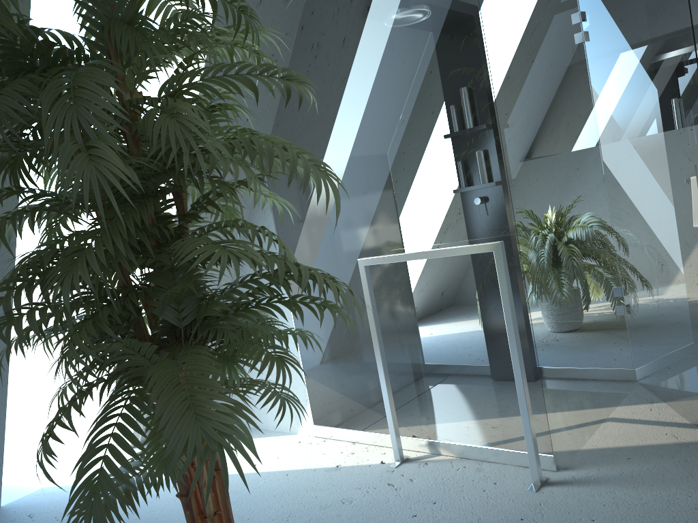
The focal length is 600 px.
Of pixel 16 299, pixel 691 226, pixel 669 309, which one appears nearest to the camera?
pixel 16 299

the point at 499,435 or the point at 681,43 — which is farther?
the point at 499,435

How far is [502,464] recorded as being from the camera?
2310mm

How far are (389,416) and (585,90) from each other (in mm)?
1762

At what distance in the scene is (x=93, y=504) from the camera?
116cm

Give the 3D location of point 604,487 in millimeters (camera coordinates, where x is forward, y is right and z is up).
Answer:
(2009, 851, -751)

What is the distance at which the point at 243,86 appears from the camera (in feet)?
8.38

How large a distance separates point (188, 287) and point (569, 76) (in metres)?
2.28

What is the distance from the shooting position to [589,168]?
289 cm

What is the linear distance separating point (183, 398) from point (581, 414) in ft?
6.86

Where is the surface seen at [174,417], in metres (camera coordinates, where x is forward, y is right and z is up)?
(1.05, -0.30, -0.27)

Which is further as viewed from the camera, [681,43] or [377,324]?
[377,324]

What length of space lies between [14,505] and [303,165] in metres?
2.53

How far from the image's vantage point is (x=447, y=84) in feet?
7.17

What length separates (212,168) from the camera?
3.87 ft

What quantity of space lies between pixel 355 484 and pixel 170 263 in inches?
53.7

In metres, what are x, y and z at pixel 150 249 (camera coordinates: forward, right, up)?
(1.30, -0.43, 0.03)

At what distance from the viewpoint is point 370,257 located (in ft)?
7.86

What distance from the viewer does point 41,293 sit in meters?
1.24

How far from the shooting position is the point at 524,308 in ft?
7.04

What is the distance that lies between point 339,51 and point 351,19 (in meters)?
0.13

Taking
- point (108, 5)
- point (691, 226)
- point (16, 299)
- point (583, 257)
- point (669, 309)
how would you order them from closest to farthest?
point (16, 299) < point (108, 5) < point (691, 226) < point (669, 309) < point (583, 257)

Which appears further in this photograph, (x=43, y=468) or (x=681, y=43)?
(x=681, y=43)
